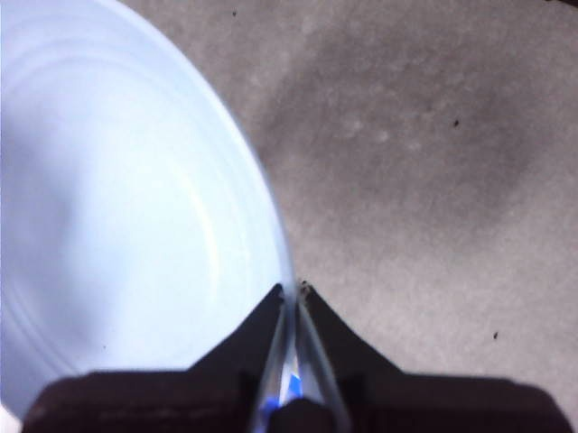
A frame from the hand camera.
<question>Which lies at the greater depth: pixel (129, 81) or pixel (146, 287)? Tell me briefly.</question>
<answer>Pixel (146, 287), I'd say.</answer>
<question>Going by depth from the camera, is pixel (564, 140) the nearer one relative to pixel (246, 97)? Return a boolean.</question>
<answer>True</answer>
<question>Depth of pixel (322, 185) from the viewer? Tell me briefly.</question>
<answer>Roughly 35.1 centimetres.</answer>
<question>Seen from the camera, which is farther off, pixel (65, 139) or pixel (533, 334)? Tell me briefly.</question>
<answer>Pixel (533, 334) is the farther one.</answer>
<question>So how far is pixel (564, 140) from pixel (533, 334)? Tell me briefly.</question>
<answer>About 14.4 centimetres.</answer>
